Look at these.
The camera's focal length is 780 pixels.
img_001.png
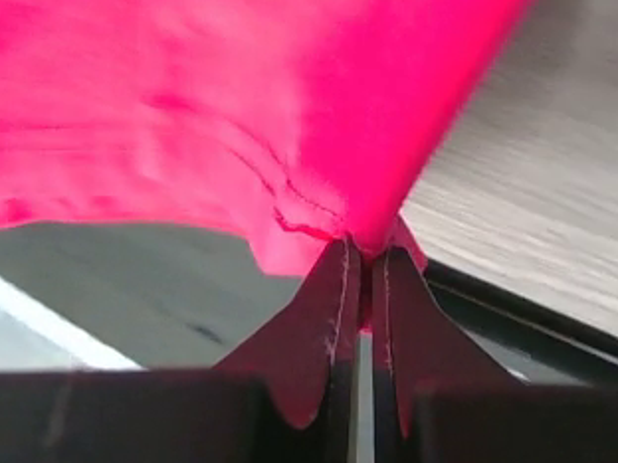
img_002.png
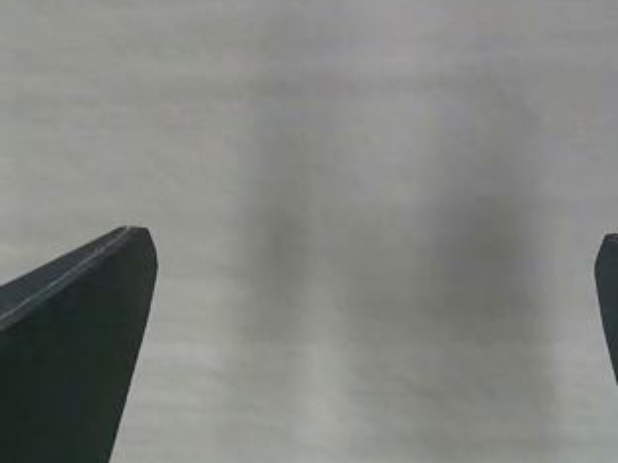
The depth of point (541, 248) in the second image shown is 22 centimeters.
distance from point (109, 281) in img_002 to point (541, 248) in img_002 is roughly 13 centimeters
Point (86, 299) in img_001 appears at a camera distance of 38 centimeters.
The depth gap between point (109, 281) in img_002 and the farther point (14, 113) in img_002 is 12 centimeters.
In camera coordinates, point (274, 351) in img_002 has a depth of 24 centimeters.
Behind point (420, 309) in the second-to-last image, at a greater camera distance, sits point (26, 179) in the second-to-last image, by 14 centimeters.
